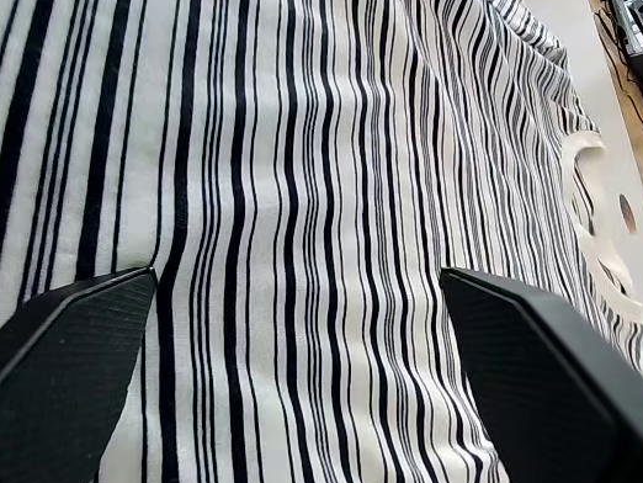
From the viewpoint of this photo, the T-shirt @ x=280, y=185 is 5.1 inches away.
The distance from the T-shirt @ x=280, y=185 to the point at x=488, y=240 is 5.4 inches.
Measured from the camera, the farther of the point at x=190, y=168 and the point at x=497, y=136 is the point at x=497, y=136.
The real-world distance between the point at x=314, y=295 and the point at x=413, y=99 is approximately 4.8 inches.
